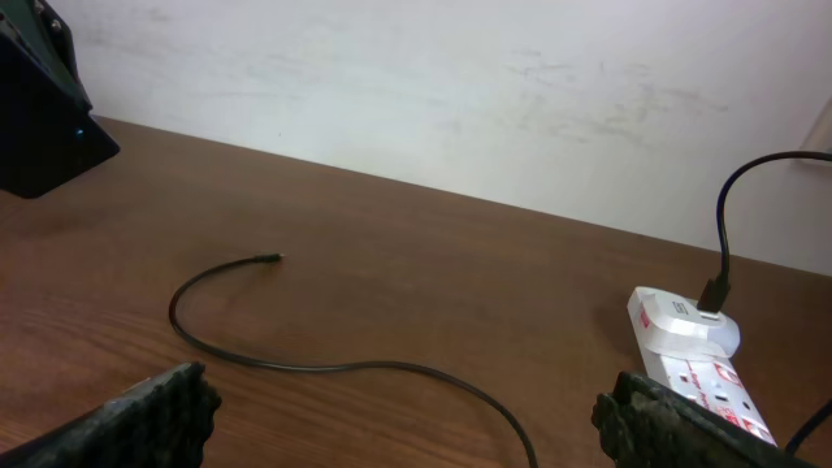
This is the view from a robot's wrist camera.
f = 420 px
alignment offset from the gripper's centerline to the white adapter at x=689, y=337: 0.21 m right, 0.14 m down.
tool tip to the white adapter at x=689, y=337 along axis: 0.19 m.
